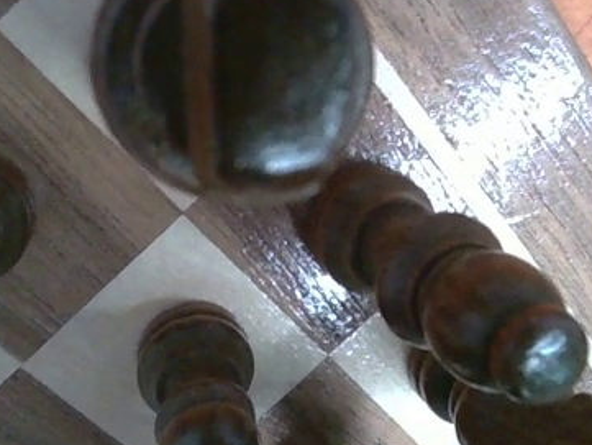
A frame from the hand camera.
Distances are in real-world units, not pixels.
The spot at pixel [133, 220] and the spot at pixel [517, 252] sit about 6 cm from each other.
The spot at pixel [499, 233] lies at roughly 10 cm from the camera.
The Euclidean distance from the spot at pixel [491, 421] to the spot at pixel [499, 233] measures 3 cm.
